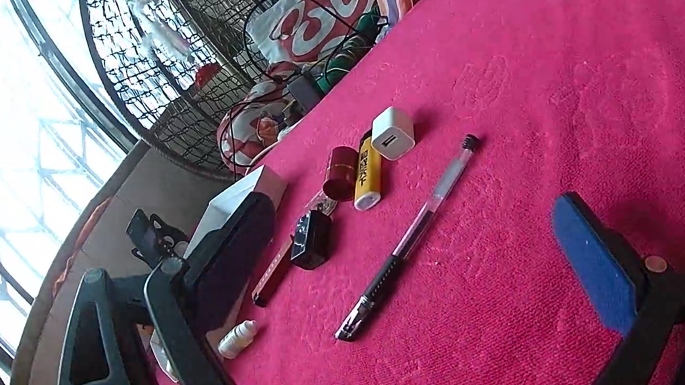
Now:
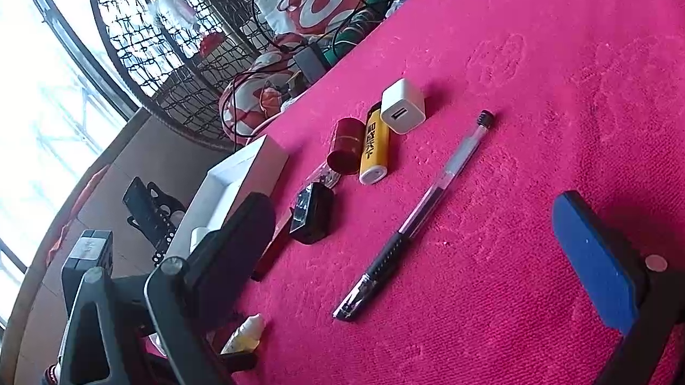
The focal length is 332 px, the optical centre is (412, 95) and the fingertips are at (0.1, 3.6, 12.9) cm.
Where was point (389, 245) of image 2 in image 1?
[385, 268]
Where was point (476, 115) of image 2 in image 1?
[461, 139]
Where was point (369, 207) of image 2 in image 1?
[364, 232]
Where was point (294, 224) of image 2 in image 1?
[295, 250]
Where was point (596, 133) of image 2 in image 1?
[575, 151]
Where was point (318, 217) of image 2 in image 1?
[317, 243]
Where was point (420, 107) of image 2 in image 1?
[409, 133]
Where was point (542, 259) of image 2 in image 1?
[527, 275]
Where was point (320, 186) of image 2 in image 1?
[318, 213]
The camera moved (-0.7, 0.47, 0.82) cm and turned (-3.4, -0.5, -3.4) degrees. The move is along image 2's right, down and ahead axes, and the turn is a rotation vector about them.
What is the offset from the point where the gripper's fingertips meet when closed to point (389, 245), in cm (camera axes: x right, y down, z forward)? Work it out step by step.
Same point in image 1: (385, 268)
Lens distortion: too large to triangulate
Depth by eye ≈ 16.3 cm
Right of the camera ≈ -1.2 cm
Down from the camera ≈ 8.0 cm
From the fingertips = (right, down, depth) − fingertips = (-1.2, 8.0, 16.3) − (0.1, 3.6, 12.9) = (-1.3, 4.4, 3.4) cm
Between the fingers? no
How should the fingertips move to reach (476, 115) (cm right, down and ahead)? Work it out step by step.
Same point in image 1: (461, 139)
Lens distortion: small
Corrected for the turn = (461, 139) rotated by (3.4, 0.5, 3.4) degrees = (462, 122)
Shift in x = 462 − 476 = -14 px
Pixels from centre = 462 − 412 = 50 px
Depth = (focal length × move right − pixels from centre × move ahead) / shift = (332 × (-0.7) − 50 × 0.82) / (-14) = (-232.4 − 41) / (-14) = -273.4 / (-14) = 19.5 cm
Right of the camera = (x − centre x) × depth / focal length = (476 − 412) × 19.5 / 332 = 3.8 cm
Down from the camera = (y − centre y) × depth / focal length = (115 − 95) × 19.5 / 332 = 1.2 cm
From the fingertips = (right, down, depth) − fingertips = (3.8, 1.2, 19.5) − (0.1, 3.6, 12.9) = (3.7, -2.4, 6.6) cm
Between the fingers? no
